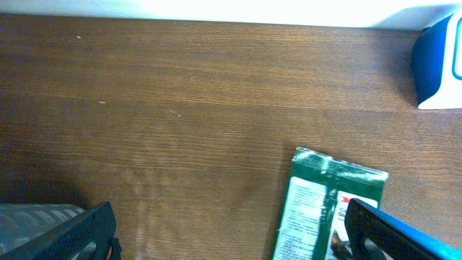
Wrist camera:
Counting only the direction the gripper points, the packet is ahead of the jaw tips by 8.0 inches.
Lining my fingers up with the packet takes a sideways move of 5.6 inches to the right.
